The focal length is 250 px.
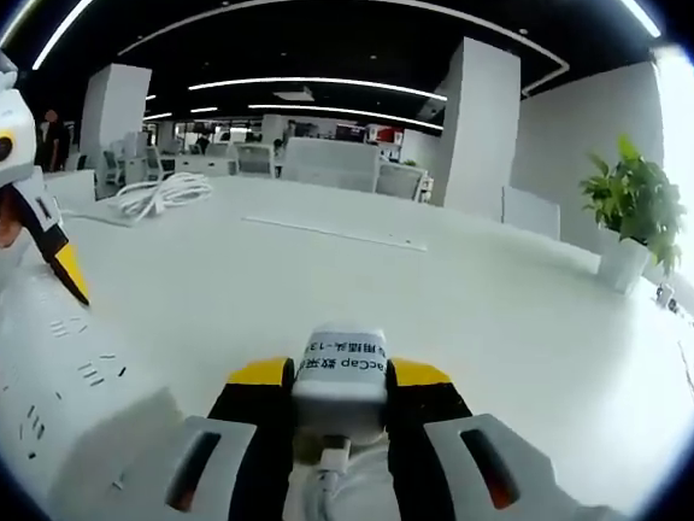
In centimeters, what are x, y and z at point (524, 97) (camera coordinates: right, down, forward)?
(262.8, -233.6, 245.6)

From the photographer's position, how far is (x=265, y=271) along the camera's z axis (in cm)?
23.0

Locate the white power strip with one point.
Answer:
(63, 386)

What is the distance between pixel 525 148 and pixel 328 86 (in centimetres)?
377.7

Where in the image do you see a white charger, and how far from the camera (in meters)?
(342, 367), 0.093 meters

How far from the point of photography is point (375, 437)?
0.083 meters

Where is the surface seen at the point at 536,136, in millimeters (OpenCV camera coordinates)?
(2447, -1540, 2297)

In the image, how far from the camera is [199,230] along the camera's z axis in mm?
302

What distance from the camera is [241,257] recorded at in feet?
0.821

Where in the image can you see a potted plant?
(634, 214)

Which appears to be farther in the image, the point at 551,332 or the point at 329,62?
the point at 329,62

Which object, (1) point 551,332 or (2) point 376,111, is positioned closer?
(1) point 551,332

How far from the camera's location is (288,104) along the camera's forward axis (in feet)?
14.512

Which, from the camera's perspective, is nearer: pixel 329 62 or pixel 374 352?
pixel 374 352

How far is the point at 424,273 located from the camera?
287mm

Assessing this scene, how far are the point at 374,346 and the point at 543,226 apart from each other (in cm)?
137.9

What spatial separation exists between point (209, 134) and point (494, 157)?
206.14 inches

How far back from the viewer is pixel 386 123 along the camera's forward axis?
4.607 metres

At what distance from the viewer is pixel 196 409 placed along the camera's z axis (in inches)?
3.49

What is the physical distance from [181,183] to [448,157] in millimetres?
2606
